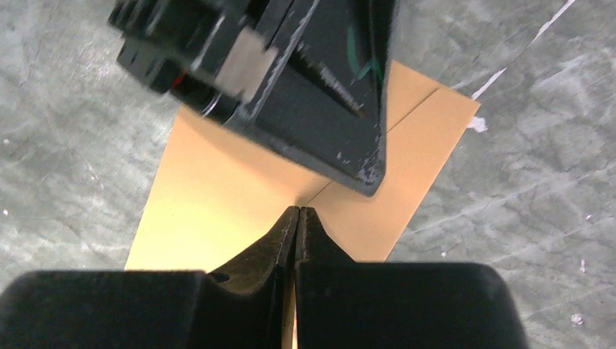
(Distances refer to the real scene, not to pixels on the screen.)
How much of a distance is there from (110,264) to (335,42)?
0.502 ft

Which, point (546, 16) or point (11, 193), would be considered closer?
point (546, 16)

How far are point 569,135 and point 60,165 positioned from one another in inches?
8.72

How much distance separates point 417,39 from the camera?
131 millimetres

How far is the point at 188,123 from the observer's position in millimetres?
146

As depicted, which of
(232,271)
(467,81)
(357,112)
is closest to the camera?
(232,271)

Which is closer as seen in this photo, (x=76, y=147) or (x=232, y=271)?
(x=232, y=271)

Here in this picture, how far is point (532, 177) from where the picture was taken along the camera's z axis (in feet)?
0.473

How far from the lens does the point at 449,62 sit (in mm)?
133

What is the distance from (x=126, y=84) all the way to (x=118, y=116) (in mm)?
15

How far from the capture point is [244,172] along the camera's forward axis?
0.493 ft

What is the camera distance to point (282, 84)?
0.090m

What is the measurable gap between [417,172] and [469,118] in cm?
3.0

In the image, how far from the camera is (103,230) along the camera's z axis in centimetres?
16.5

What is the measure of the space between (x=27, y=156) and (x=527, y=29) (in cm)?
21.8

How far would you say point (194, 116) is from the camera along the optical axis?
0.144 m

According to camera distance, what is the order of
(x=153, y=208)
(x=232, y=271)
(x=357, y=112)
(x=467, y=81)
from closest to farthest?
(x=232, y=271), (x=357, y=112), (x=467, y=81), (x=153, y=208)

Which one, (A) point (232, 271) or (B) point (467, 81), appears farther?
(B) point (467, 81)

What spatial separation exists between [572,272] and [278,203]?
0.460ft

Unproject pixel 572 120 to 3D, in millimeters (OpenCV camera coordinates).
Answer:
(108, -22, 136)

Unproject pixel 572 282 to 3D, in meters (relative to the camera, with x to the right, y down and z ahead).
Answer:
(0.125, 0.051, 0.158)

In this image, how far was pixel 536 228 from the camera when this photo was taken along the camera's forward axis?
15.1 centimetres

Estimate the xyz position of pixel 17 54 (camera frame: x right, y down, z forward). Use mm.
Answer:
(-120, -50, 142)
